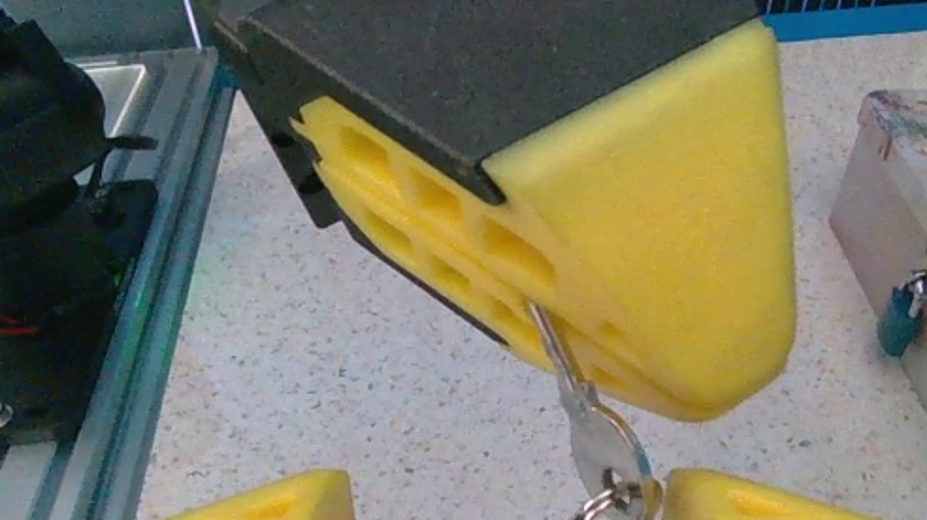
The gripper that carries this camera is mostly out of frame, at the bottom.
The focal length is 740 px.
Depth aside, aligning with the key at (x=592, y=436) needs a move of 1 centimetre right and 1 centimetre up.
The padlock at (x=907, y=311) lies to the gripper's right.
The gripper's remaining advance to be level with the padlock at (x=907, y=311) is 23 centimetres.
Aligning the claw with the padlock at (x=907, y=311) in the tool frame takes 19 centimetres to the right and 11 centimetres down.
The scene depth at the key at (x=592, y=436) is 9 centimetres.
